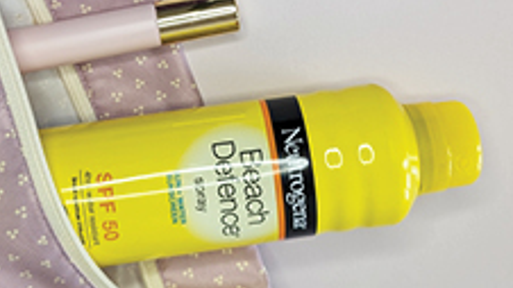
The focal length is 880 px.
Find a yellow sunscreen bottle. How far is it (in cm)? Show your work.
Pixel: (255, 168)
Endpoints: (60, 191), (477, 141)
Apparent size = sqrt((477 - 60)^2 + (191 - 141)^2) = 420 px
Physical size ≈ 15.0 cm
Depth = focal length * physical size / apparent size = 880 * 15.0 / 420 = 31.4 cm
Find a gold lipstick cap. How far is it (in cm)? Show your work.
Pixel: (198, 17)
Endpoints: (160, 23), (234, 10)
Apparent size = sqrt((234 - 160)^2 + (23 - 10)^2) = 75 px
Physical size ≈ 2.9 cm
Depth = focal length * physical size / apparent size = 880 * 2.9 / 75 = 34.0 cm
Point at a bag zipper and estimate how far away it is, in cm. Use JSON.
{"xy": [1, 48], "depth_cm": 31.2}
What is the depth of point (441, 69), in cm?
35.7
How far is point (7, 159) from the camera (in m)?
0.315
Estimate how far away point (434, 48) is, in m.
0.357
